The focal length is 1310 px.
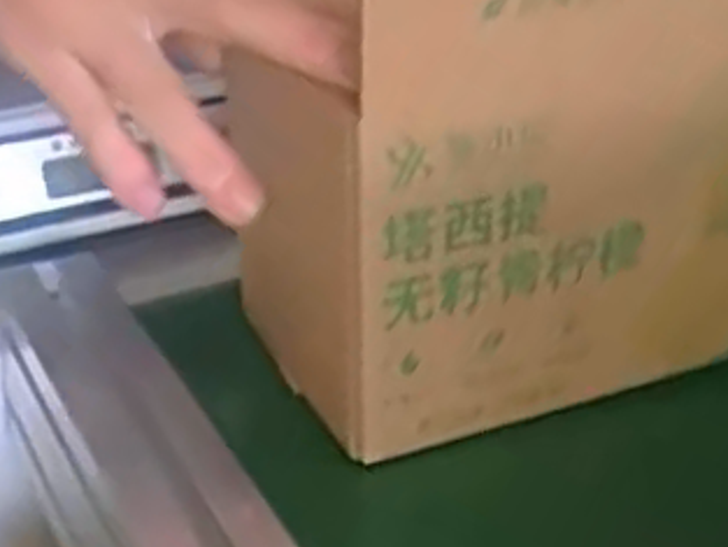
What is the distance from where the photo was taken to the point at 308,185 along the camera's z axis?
398 mm

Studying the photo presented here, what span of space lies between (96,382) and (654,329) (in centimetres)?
18.6

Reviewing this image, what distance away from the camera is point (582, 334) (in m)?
0.422

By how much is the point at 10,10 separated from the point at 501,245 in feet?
0.533

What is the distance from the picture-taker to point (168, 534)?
0.375 metres

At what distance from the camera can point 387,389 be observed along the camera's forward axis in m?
0.399

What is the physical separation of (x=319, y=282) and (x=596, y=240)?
87 mm

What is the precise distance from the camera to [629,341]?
43.6cm

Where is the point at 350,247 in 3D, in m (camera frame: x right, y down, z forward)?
(-0.004, -0.007, 0.378)

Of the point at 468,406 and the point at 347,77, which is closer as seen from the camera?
the point at 347,77

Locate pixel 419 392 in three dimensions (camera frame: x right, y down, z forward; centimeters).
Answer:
(1.7, 3.6, 40.5)

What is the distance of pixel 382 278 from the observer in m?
0.379

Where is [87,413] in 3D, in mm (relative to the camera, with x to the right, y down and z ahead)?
(-89, 45, 423)

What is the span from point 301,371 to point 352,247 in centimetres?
7.3

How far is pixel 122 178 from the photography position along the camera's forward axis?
399 mm

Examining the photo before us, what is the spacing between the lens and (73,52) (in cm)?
39.4

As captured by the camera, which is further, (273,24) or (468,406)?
(468,406)

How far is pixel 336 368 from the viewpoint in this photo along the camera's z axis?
1.334ft

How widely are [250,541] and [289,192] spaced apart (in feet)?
0.364

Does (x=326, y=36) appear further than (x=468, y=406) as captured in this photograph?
No

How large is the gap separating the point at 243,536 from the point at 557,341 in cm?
11.8
